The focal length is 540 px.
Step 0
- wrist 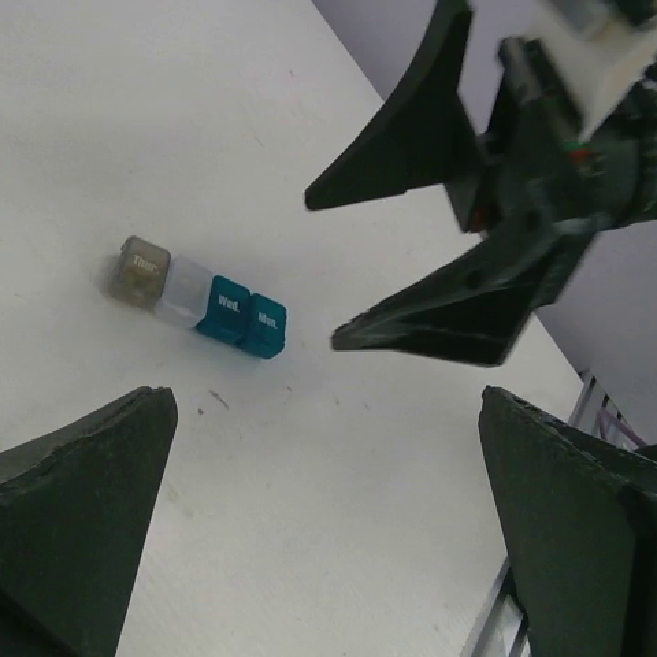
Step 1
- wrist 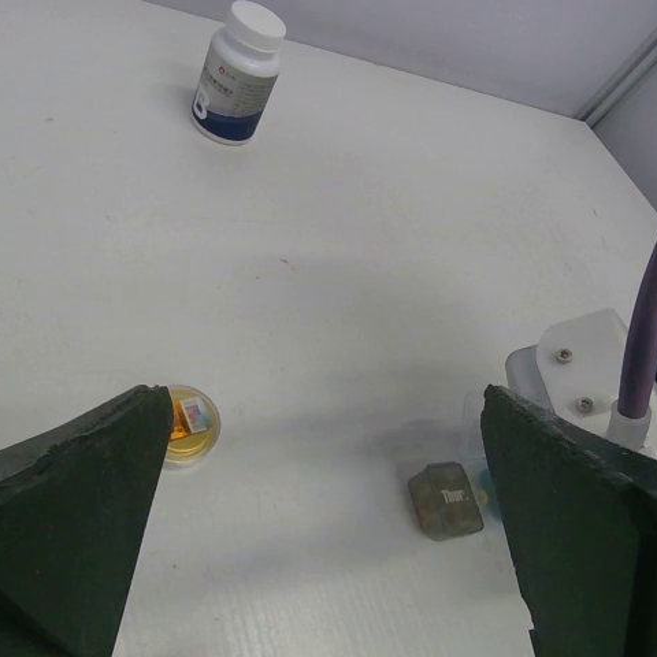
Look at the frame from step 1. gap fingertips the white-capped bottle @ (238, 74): 0.291 m
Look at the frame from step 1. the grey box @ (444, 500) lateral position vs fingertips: Right by 0.065 m
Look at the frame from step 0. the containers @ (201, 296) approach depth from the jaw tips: 0.148 m
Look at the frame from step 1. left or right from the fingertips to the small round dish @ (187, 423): Left
